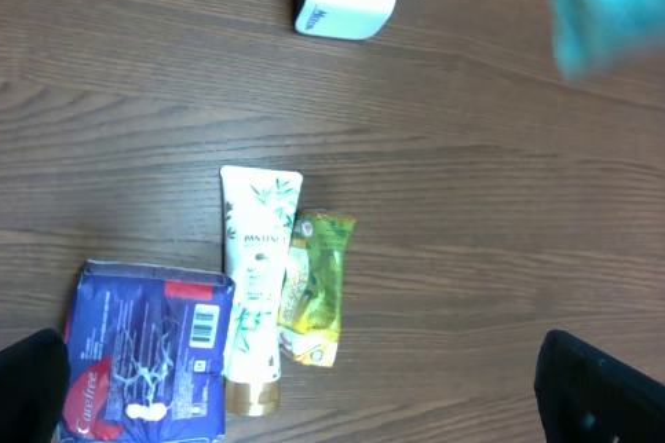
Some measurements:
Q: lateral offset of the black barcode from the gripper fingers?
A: Left 7.0 cm
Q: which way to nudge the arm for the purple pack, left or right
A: Left
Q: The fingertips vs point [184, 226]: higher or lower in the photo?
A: Lower
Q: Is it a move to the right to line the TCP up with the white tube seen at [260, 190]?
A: No
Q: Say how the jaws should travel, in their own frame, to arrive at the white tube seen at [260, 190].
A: Left 3.2 cm, down 10.4 cm and forward 30.2 cm
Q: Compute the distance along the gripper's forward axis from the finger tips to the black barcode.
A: Approx. 20.2 cm
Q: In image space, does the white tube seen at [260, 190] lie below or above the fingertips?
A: Above
